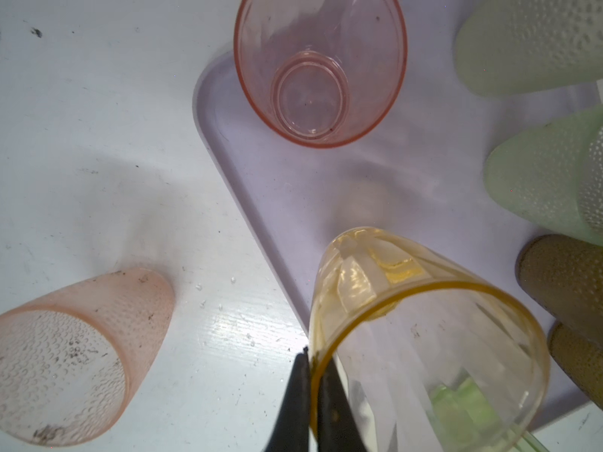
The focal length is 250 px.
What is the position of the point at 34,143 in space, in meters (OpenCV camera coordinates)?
(-0.184, -0.053, 0.182)

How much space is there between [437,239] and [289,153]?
5.30 inches

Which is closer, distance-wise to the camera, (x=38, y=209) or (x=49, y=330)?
(x=49, y=330)

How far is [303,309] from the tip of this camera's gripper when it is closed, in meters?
0.12

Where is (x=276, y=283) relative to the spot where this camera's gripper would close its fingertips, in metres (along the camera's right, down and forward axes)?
(-0.023, -0.006, 0.112)

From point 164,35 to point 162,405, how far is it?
0.27 meters

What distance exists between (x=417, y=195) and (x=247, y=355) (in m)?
0.19

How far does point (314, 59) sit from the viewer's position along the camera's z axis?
0.17m

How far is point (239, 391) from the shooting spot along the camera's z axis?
0.741 feet

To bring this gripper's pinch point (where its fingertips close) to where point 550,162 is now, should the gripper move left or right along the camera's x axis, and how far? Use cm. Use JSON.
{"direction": "right", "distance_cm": 13.3}

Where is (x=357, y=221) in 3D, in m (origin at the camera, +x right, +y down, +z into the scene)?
(0.044, -0.004, 0.197)

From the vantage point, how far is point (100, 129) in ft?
0.59

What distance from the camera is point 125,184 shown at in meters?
0.19

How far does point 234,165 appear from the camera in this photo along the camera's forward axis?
18.6 cm

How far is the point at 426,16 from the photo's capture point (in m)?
0.17

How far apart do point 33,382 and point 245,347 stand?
124 mm

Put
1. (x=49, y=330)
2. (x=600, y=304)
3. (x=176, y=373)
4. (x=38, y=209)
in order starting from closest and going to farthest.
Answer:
(x=600, y=304) → (x=49, y=330) → (x=38, y=209) → (x=176, y=373)

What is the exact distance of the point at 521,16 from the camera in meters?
0.12

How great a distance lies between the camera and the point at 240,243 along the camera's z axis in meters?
0.20

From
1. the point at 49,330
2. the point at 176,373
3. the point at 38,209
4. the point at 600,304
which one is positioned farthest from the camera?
the point at 176,373

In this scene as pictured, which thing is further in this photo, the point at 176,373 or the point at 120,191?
the point at 176,373

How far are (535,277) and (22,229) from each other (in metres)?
0.38

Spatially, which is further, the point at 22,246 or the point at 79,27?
the point at 22,246

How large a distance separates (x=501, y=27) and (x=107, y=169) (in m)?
0.26

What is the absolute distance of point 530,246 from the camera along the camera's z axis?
207mm

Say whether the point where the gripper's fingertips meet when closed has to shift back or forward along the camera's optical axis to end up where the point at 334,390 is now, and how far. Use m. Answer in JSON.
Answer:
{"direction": "back", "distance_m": 0.020}

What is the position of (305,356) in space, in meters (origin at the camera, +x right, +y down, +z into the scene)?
(0.002, 0.043, 0.092)
